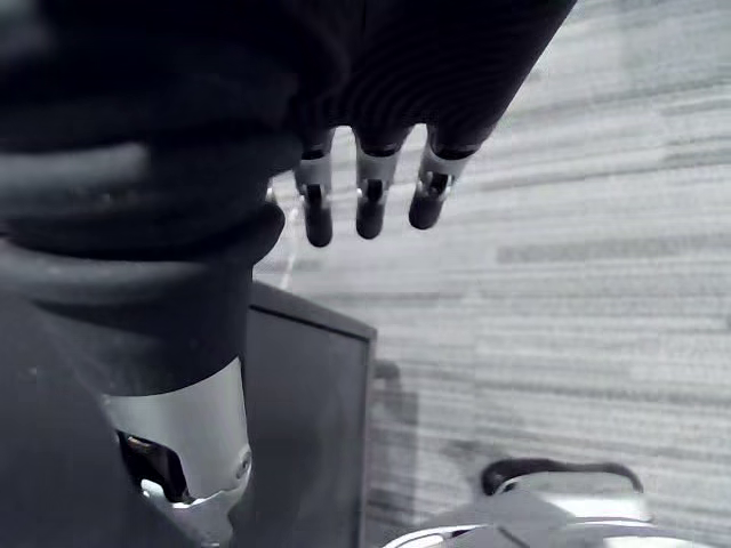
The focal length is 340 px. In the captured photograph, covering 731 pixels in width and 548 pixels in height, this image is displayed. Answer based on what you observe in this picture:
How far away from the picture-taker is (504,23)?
0.061 meters

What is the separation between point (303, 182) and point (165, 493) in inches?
4.60

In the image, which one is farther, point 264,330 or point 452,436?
point 452,436

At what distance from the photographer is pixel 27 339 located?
12.4 cm

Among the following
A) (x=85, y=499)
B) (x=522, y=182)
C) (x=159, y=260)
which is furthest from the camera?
(x=522, y=182)

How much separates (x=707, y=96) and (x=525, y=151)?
26.8cm

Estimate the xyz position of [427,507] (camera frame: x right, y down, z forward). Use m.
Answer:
(0.119, 0.362, 0.555)

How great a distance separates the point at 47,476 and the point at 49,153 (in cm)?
14.0

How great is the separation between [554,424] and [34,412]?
58.7 centimetres

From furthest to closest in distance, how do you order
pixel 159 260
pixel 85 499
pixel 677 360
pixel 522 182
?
1. pixel 522 182
2. pixel 677 360
3. pixel 85 499
4. pixel 159 260

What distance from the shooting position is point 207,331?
67 mm

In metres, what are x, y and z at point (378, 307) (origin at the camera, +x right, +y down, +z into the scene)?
(0.047, 0.044, 0.664)

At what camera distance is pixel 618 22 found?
1.961ft

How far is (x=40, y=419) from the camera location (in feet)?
0.404

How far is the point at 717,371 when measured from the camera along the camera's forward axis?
0.446 meters

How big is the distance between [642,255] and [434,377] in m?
0.366

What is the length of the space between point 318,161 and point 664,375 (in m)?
0.583

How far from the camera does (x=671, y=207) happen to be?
509 mm

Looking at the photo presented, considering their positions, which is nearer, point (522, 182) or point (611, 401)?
point (611, 401)

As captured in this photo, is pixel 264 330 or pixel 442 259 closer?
pixel 264 330

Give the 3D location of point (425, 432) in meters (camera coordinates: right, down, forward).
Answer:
(0.120, 0.249, 0.580)

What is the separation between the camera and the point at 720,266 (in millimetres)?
469

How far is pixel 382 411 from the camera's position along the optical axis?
0.618 metres
